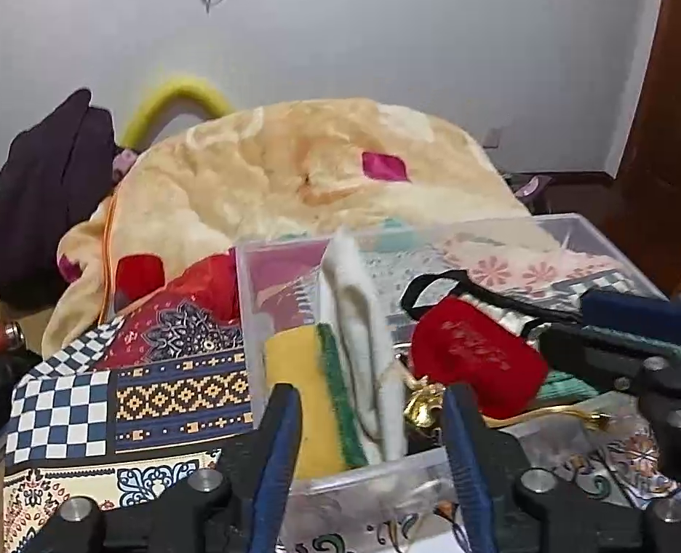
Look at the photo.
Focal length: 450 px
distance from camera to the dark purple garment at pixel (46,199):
63.9 centimetres
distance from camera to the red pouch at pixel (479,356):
21.4 centimetres
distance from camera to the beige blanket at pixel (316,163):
74.3 centimetres
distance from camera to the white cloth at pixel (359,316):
20.8 centimetres
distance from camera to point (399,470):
15.6 centimetres
